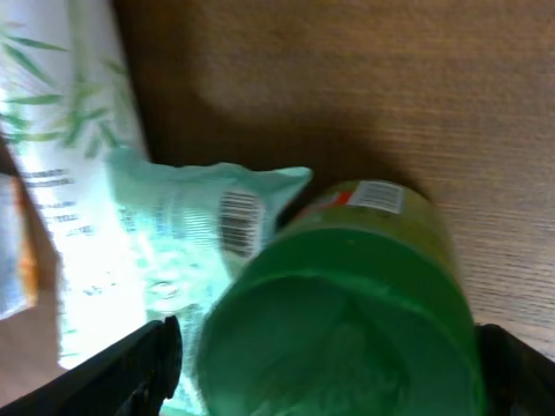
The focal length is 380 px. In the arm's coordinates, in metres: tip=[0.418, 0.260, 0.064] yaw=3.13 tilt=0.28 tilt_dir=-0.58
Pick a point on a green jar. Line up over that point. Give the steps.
Green jar: pixel (340, 312)
Spot straight below the gripper: (318, 344)
Gap right in the image ≈ 0.008 m
Gap up in the image ≈ 0.020 m
Image right, in the arm's axes = (cos(yaw), sin(yaw)) = (cos(3.13), sin(3.13)) = (-1.000, 0.012)
Image up, in the arm's axes = (-sin(yaw), cos(yaw)) = (-0.012, -1.000)
Move = gap right * image right + gap up * image up = 0.008 * (-1.000, 0.012) + 0.020 * (-0.012, -1.000) = (-0.008, -0.020) m
New position = tip + move = (0.418, 0.260) + (-0.008, -0.020) = (0.410, 0.240) m
Length of the move = sqrt((-0.008)^2 + (-0.020)^2) = 0.022 m
Lined up to begin with (within 0.02 m)? 0.022 >= 0.02, so no
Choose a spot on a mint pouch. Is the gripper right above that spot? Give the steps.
Mint pouch: pixel (201, 227)
Spot straight below the gripper: (318, 344)
Gap right in the image ≈ -0.047 m
Gap up in the image ≈ 0.018 m
Image right, in the arm's axes = (cos(yaw), sin(yaw)) = (cos(3.13), sin(3.13)) = (-1.000, 0.012)
Image up, in the arm's axes = (-sin(yaw), cos(yaw)) = (-0.012, -1.000)
Move = gap right * image right + gap up * image up = -0.047 * (-1.000, 0.012) + 0.018 * (-0.012, -1.000) = (0.047, -0.019) m
New position = tip + move = (0.418, 0.260) + (0.047, -0.019) = (0.465, 0.241) m
Length of the move = sqrt(0.047^2 + (-0.019)^2) = 0.051 m
Lined up (within 0.02 m)? 0.051 >= 0.02, so no
